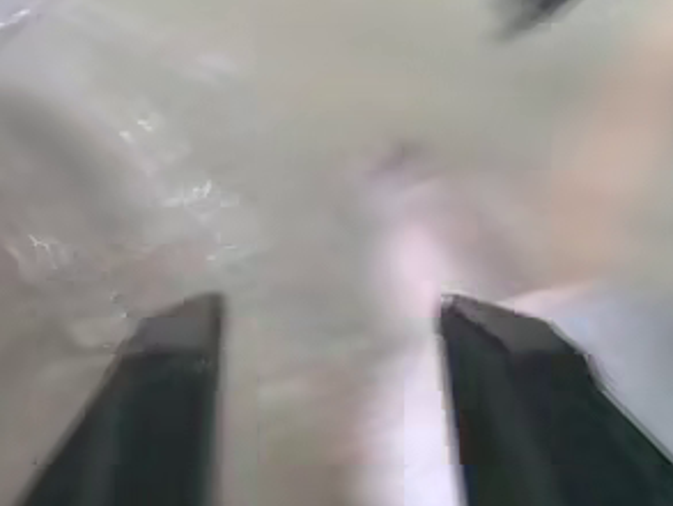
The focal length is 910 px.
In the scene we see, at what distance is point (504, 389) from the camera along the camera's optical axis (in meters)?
0.078

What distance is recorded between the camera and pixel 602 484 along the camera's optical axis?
0.221ft

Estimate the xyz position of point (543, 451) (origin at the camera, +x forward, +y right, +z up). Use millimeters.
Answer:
(70, 16, -15)

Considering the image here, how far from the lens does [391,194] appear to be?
0.278 m

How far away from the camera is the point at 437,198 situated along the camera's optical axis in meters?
0.281

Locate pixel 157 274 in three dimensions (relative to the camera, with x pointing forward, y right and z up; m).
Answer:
(0.230, -0.047, -0.006)

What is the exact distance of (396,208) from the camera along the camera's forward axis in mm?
273

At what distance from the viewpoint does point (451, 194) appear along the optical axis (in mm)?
284

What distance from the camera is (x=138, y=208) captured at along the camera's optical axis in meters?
0.249

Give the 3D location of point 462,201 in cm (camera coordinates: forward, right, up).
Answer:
(28.2, 3.8, 1.6)

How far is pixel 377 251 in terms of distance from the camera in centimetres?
25.6

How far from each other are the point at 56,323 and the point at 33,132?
0.276 ft

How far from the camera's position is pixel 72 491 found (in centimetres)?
6.4
